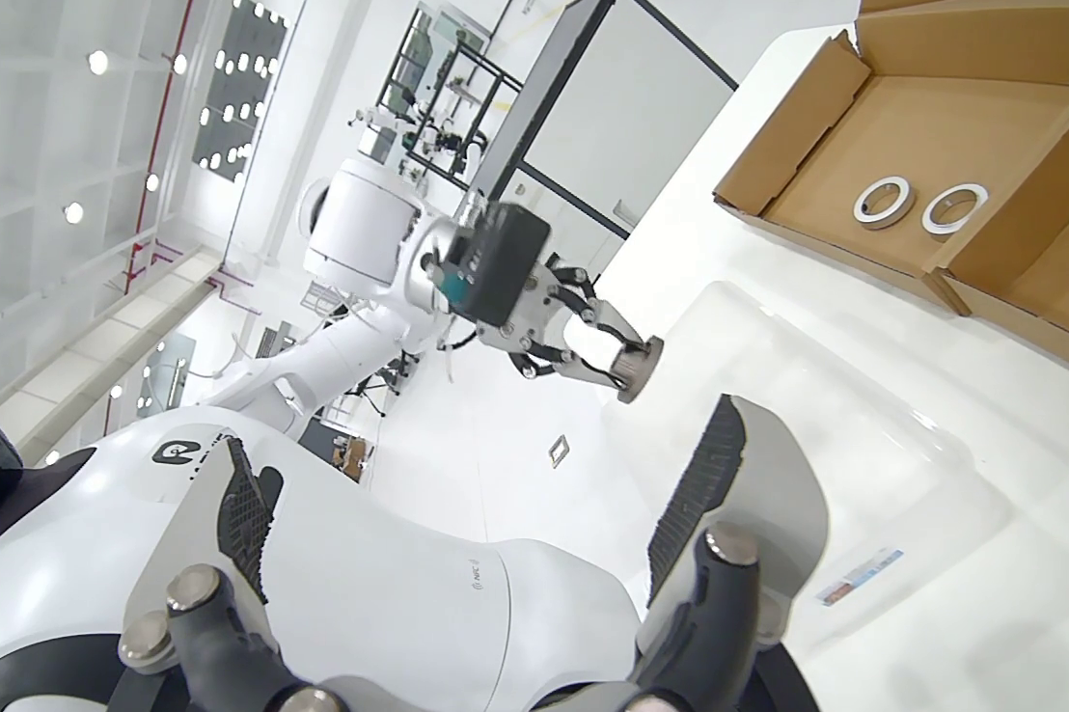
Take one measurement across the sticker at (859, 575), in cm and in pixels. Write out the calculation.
Actual size ≈ 7.0 cm
Edge pixels: (821, 602), (897, 549)
Apparent size = √((897 − 821)² + (602 − 549)²) = 93 px
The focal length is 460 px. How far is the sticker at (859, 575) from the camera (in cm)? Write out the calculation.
Distance = focal length × actual size / apparent size = 460 × 7.0 / 93 = 34.6 cm
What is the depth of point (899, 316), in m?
0.38
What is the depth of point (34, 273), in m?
3.92
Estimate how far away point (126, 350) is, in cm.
461.1
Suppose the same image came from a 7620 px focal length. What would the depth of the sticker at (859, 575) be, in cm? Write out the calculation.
Distance = focal length × actual size / apparent size = 7620 × 7.0 / 93 = 573.5 cm
